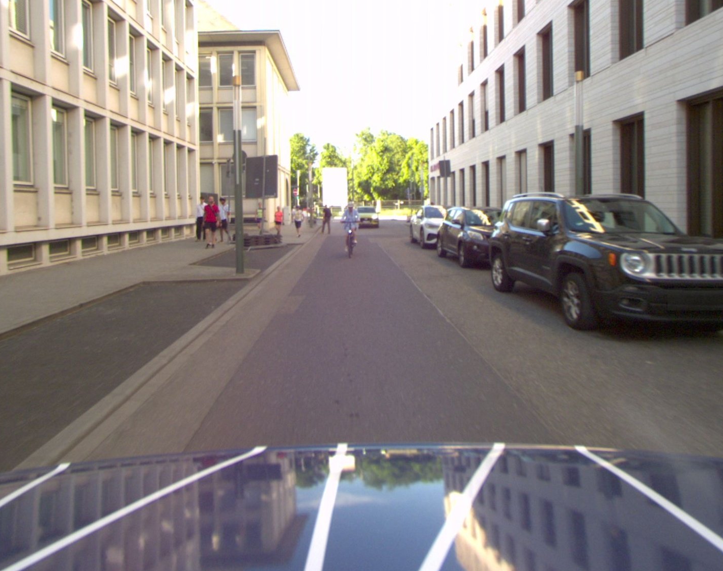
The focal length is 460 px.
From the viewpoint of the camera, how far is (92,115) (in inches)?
447

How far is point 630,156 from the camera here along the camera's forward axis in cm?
1205

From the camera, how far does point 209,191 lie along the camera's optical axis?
27092 mm

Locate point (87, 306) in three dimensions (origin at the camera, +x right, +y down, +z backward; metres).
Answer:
(-4.38, 0.32, -7.38)

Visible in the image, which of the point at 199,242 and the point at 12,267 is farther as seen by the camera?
the point at 199,242

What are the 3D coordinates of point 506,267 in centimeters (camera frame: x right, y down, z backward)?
(234, -33, -769)

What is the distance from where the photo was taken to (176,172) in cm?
1737

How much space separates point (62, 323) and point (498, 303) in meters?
6.68

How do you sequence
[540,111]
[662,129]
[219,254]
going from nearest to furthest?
[662,129] → [219,254] → [540,111]

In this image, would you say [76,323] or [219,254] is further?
[219,254]

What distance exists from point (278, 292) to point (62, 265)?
570 centimetres

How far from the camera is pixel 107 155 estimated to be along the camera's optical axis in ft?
40.1

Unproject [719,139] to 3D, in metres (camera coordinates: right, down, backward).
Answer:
(7.07, -2.90, -9.10)

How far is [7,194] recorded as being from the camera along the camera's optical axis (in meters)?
8.66

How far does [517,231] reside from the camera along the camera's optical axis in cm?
756

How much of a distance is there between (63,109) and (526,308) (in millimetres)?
11216

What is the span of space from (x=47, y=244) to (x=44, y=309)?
3724mm

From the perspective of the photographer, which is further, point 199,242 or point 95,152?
point 199,242

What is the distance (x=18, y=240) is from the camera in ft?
29.9

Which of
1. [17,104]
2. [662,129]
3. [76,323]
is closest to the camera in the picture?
[76,323]

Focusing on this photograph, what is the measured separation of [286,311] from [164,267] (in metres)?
5.64

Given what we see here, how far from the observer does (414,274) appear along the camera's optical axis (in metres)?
11.2

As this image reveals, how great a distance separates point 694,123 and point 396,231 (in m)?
19.4
